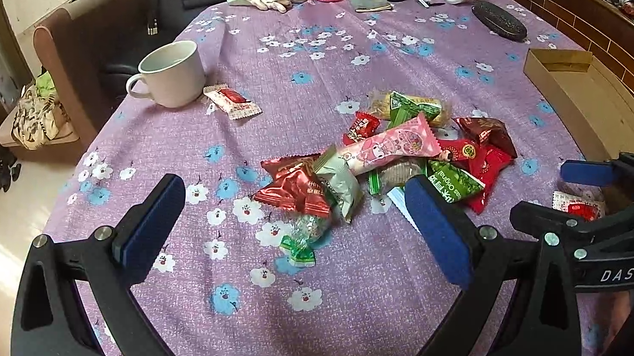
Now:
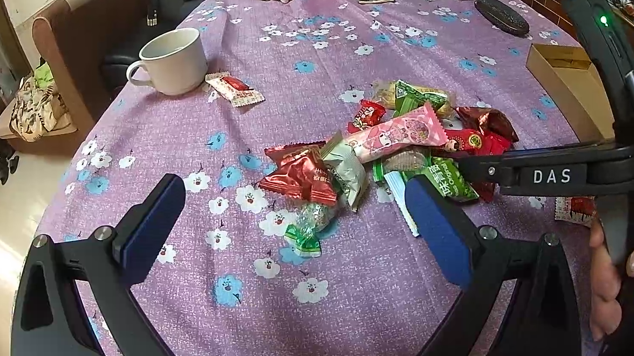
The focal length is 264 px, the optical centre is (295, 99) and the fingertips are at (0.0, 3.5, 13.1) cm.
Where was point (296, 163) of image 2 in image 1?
[291, 177]
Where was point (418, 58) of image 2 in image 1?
[415, 67]
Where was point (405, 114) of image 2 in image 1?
[398, 126]
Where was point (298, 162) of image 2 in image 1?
[292, 175]
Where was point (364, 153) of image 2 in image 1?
[357, 165]
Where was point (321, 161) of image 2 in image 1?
[315, 174]
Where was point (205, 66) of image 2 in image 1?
[203, 78]
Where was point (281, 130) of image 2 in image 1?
[277, 142]
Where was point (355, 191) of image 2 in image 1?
[348, 203]
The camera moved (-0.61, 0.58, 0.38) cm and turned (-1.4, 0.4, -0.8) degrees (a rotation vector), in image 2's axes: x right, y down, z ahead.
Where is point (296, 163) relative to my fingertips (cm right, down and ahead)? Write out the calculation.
Match in image 1: (291, 177)
Lens distortion: small
Corrected for the turn = (291, 177) rotated by (1.4, -0.4, 0.8) degrees = (288, 170)
Disparity in x = 288 - 296 = -8 px, too small to triangulate
Estimated depth ≈ 18.0 cm
Right of the camera = (x - centre x) × depth / focal length = (296 - 295) × 18.0 / 264 = 0.1 cm
Down from the camera = (y - centre y) × depth / focal length = (163 - 99) × 18.0 / 264 = 4.4 cm
From the fingertips = (right, down, depth) - fingertips = (0.1, 4.4, 18.0) - (0.0, 3.5, 13.1) = (0.1, 0.9, 4.9) cm
Would closing now pinch that exact spot? no
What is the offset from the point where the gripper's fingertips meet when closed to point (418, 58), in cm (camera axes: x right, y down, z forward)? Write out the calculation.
Match in image 1: (415, 67)
Lens distortion: small
Corrected for the turn = (415, 67) rotated by (1.4, -0.4, 0.8) degrees = (414, 62)
Disparity in x = 414 - 418 = -4 px, too small to triangulate
Estimated depth ≈ 30.8 cm
Right of the camera ≈ 15.8 cm
Down from the camera ≈ -5.2 cm
From the fingertips = (right, down, depth) - fingertips = (15.8, -5.2, 30.8) - (0.0, 3.5, 13.1) = (15.8, -8.7, 17.7) cm
Would closing now pinch that exact spot? no
